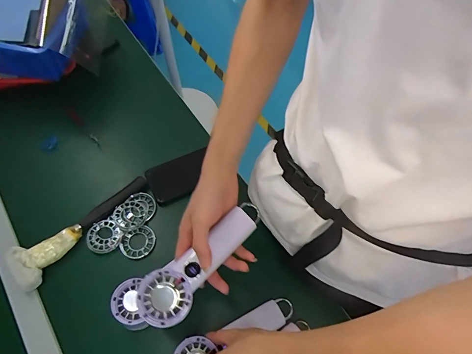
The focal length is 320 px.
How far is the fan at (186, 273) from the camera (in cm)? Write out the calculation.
Edges: (248, 202), (150, 325)
True span ≈ 19.8 cm
Apparent span = √((248 - 150)² + (325 - 202)²) = 157 px
Depth = focal length × true span / apparent span = 320 × 19.8 / 157 = 40.4 cm
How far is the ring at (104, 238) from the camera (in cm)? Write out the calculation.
Edges: (88, 249), (119, 226)
True span ≈ 6.5 cm
Apparent span = √((119 - 88)² + (249 - 226)²) = 39 px
Depth = focal length × true span / apparent span = 320 × 6.5 / 39 = 53.3 cm
